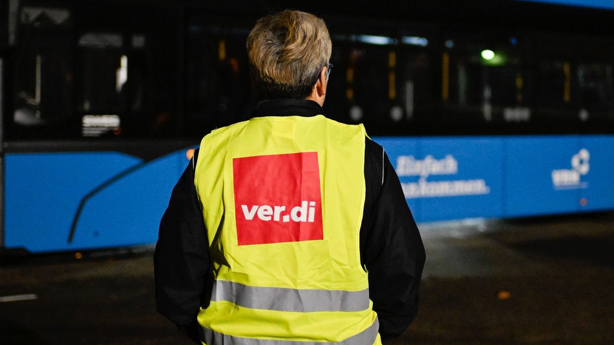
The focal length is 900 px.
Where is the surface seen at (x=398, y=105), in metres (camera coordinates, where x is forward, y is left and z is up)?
(10.38, -1.06, 0.77)

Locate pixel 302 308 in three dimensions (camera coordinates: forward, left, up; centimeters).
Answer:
(217, 1, -33)

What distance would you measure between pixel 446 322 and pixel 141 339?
89.6 inches

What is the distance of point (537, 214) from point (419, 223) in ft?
5.47

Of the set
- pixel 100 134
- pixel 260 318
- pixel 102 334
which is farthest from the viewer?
pixel 100 134

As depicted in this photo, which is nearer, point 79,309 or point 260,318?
point 260,318

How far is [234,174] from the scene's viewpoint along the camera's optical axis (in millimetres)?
2175

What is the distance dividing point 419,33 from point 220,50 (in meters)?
2.62

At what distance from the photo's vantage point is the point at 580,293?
25.7ft

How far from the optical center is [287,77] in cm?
224

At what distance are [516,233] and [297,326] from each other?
10.1 meters

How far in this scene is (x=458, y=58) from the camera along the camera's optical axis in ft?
35.8

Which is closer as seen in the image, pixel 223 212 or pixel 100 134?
pixel 223 212

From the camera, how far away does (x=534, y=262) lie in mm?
9486

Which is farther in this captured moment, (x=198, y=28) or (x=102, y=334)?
(x=198, y=28)

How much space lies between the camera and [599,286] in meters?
8.15

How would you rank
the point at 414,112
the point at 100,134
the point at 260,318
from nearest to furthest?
the point at 260,318 → the point at 100,134 → the point at 414,112

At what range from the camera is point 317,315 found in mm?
2174

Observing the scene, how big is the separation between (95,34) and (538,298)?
15.6 feet

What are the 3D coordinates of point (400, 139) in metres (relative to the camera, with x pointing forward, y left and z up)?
(10.30, -1.07, 0.37)

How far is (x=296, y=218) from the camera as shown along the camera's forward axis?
7.12ft

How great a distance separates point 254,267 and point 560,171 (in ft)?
33.0

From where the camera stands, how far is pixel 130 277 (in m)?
8.76
